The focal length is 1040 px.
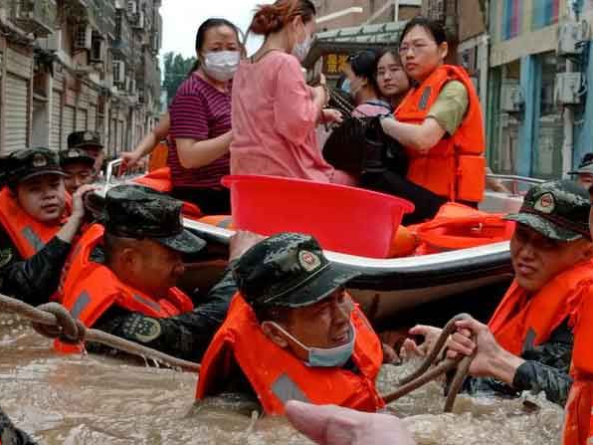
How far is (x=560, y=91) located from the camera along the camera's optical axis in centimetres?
1662

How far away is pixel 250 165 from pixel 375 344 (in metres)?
1.56

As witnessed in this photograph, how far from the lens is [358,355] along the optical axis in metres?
3.44

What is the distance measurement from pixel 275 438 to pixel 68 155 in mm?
4582

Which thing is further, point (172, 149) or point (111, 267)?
point (172, 149)

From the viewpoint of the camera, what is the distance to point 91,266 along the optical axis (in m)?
4.30

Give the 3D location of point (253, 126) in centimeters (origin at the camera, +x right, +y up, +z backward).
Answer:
(-20, 45, -490)

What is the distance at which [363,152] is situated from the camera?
5607 mm

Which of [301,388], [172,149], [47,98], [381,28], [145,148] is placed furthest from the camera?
[47,98]

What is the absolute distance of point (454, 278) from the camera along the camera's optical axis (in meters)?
4.86

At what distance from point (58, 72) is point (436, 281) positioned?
30333 millimetres

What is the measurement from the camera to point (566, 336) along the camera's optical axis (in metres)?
3.58

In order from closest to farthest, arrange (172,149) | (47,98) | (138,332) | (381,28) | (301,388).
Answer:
(301,388) → (138,332) → (172,149) → (381,28) → (47,98)

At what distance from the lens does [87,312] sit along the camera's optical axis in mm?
4048

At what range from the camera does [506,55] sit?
816 inches

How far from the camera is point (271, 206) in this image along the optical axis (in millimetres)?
4640

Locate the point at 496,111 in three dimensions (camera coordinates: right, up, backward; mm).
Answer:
(4226, 2349, -21812)

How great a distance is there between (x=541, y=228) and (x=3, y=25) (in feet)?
75.4

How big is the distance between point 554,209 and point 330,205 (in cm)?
121

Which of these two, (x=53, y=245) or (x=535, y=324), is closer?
(x=535, y=324)

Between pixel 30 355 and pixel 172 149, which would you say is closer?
pixel 30 355

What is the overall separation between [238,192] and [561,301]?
1.68 m

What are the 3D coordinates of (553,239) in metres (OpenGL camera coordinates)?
(0.94, -0.06, -3.77)
